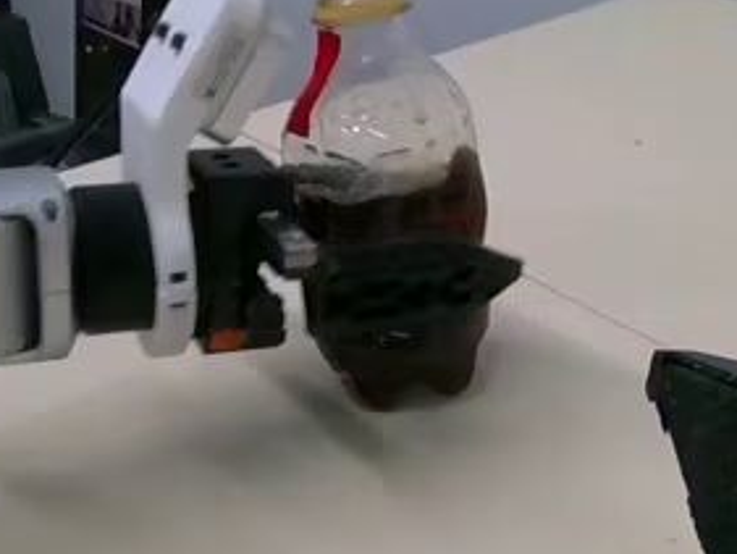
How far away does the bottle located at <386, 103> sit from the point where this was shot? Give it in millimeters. Depth: 344 millimeters.
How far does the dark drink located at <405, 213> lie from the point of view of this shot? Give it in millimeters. I'd say 347 millimeters.
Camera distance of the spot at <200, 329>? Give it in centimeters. It's about 32.4 centimeters away.
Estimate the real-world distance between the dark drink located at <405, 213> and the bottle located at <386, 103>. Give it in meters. Somewhere around 0.037 meters.
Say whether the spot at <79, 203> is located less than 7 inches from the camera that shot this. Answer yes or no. No.
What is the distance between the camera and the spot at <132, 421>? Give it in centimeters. It's 38.2 centimeters away.
